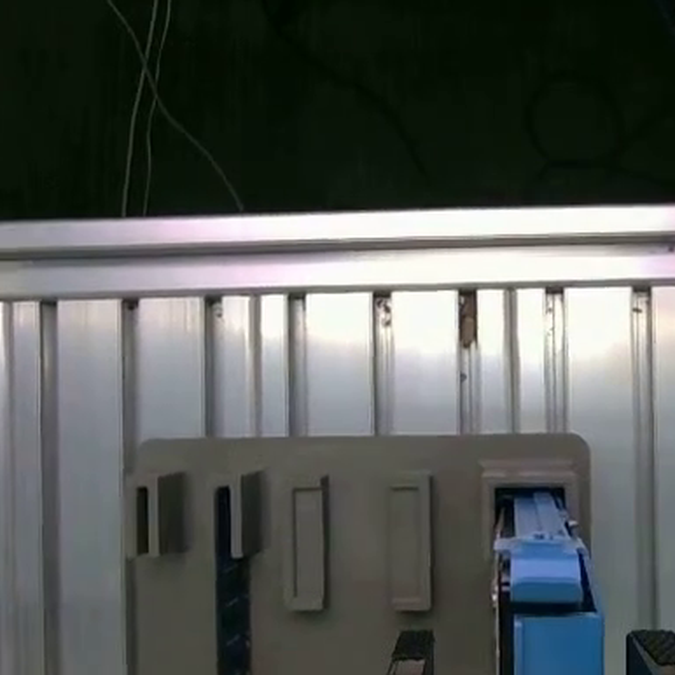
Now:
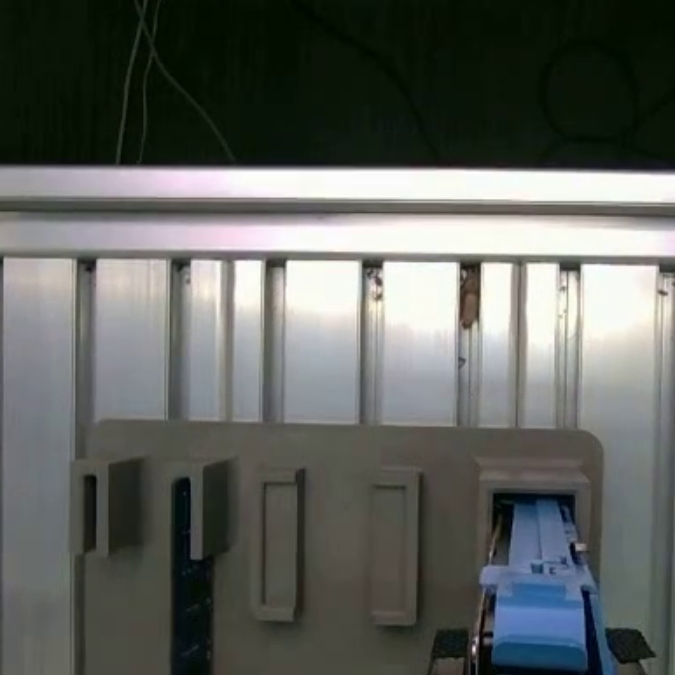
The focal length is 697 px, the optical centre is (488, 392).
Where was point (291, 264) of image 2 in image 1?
[310, 297]
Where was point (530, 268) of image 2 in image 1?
[520, 293]
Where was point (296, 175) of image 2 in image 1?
[312, 219]
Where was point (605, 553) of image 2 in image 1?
[595, 542]
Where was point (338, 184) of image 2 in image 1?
[349, 226]
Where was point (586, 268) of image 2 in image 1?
[569, 291]
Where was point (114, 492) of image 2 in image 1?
[163, 501]
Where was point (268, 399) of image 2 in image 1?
[293, 416]
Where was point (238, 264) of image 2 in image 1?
[264, 299]
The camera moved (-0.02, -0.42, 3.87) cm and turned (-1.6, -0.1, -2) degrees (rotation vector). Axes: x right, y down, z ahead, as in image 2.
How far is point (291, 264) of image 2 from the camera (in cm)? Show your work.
Same point in image 1: (310, 297)
Lens distortion: small
Corrected for the turn = (310, 297) rotated by (1.6, 0.1, 2) degrees = (314, 271)
Parallax in x = 314 − 291 = 23 px
Pixels from centre = 314 − 488 = -174 px
Depth = (focal length × move right − pixels from centre × move ahead) ÷ parallax = (697 × (-0.02) − (-174) × 3.87) ÷ 23 = (-13.94 − (-673.38)) ÷ 23 = 659.44 ÷ 23 = 28.7 cm
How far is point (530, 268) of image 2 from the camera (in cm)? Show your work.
Same point in image 1: (520, 293)
Lens distortion: small
Corrected for the turn = (520, 293) rotated by (1.6, 0.1, 2) degrees = (525, 274)
Parallax in y = 274 − 268 = 6 px, too small to triangulate
Estimated depth ≈ 28.1 cm
